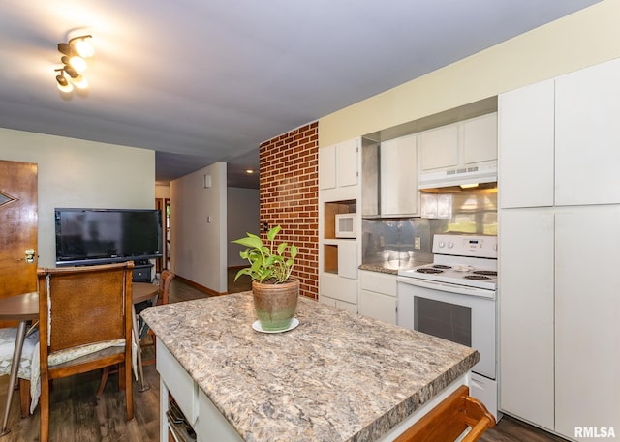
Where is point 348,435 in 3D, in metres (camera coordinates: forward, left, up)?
(0.56, -0.07, -0.39)

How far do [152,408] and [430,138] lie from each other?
2.90 meters

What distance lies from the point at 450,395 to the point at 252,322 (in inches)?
28.2

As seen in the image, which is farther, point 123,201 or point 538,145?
point 123,201

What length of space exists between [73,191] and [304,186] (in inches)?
118

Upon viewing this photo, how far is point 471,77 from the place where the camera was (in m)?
2.03

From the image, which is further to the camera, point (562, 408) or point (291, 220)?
point (291, 220)

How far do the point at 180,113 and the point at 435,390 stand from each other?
3122mm

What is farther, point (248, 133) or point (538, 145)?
point (248, 133)

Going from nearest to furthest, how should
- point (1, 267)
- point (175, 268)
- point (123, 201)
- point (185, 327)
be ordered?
point (185, 327) → point (1, 267) → point (123, 201) → point (175, 268)

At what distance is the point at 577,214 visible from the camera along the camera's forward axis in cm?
161

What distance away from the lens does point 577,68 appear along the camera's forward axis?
161 centimetres

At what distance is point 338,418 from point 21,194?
4.24m

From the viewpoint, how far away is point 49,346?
5.65ft

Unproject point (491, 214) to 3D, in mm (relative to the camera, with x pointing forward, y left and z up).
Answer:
(2420, -1446, 54)

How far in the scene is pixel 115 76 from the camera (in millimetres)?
2238

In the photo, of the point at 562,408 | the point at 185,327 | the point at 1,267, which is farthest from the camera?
the point at 1,267

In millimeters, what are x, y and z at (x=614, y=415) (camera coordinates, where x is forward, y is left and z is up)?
(1495, -1498, -957)

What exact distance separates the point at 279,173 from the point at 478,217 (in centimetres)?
224

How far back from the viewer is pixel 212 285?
533 centimetres

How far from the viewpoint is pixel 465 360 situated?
89 centimetres

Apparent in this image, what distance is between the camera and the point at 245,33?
175 centimetres

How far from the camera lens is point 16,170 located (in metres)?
3.28
